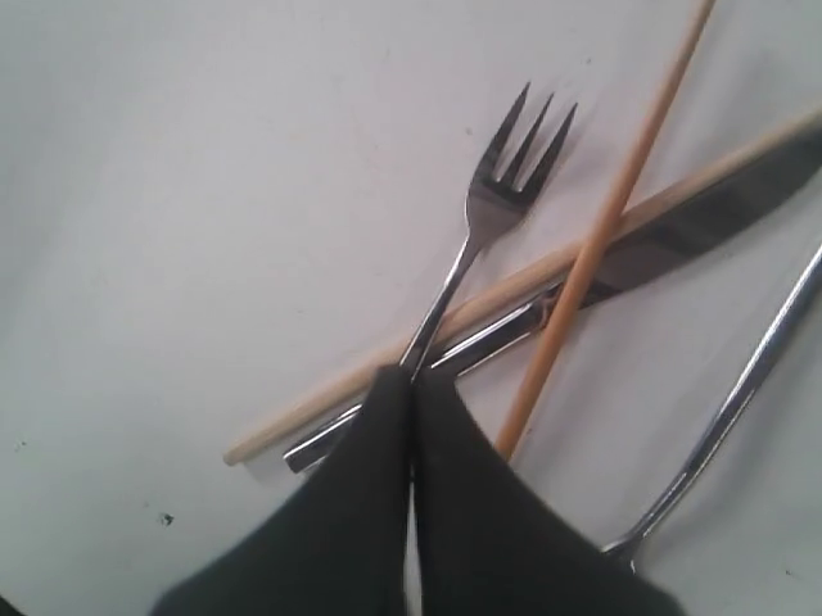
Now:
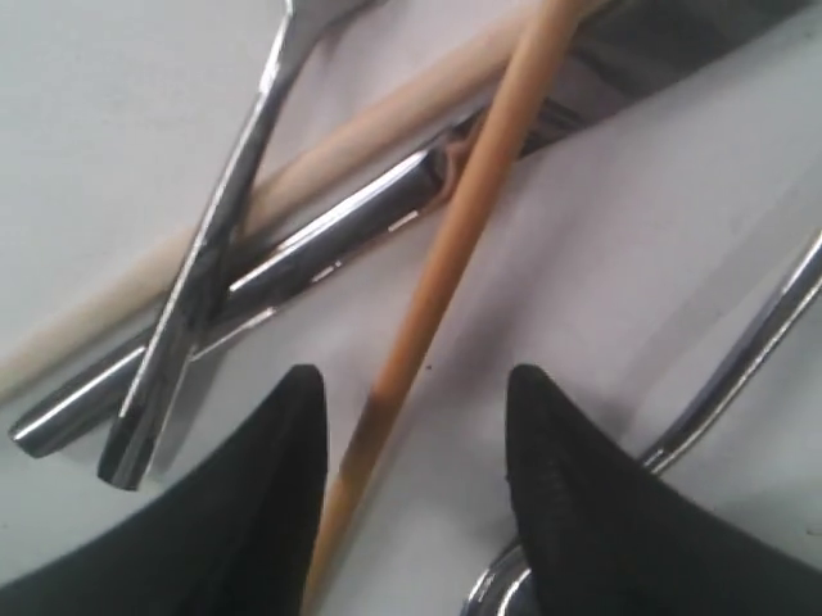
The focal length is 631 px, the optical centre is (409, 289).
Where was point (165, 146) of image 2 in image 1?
[386, 321]
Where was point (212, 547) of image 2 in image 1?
on the gripper
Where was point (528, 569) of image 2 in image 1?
on the gripper
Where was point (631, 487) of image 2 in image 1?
on the gripper
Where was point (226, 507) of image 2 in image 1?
on the gripper
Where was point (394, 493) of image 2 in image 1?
hidden
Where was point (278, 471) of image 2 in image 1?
on the gripper
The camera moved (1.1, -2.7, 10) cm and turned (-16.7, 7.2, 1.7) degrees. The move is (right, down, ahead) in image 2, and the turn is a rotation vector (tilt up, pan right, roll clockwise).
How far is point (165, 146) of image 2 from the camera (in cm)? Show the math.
Same point in image 1: (386, 321)
Lens distortion: small
Corrected for the turn = (386, 321) rotated by (16.7, -7.2, -1.7) degrees = (302, 135)
Disparity in x = 302 - 165 = 137 px
Pixels from centre = 302 - 409 = -107 px
Depth = (focal length × move right - pixels from centre × move ahead) / disparity = (631 × 1.1 - (-107) × 10) / 137 = (694.1 - (-1070)) / 137 = 1764.1 / 137 = 12.9 cm
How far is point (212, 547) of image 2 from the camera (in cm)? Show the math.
Same point in image 1: it moves with the camera, so can't triangulate
Depth ≈ 7.3 cm
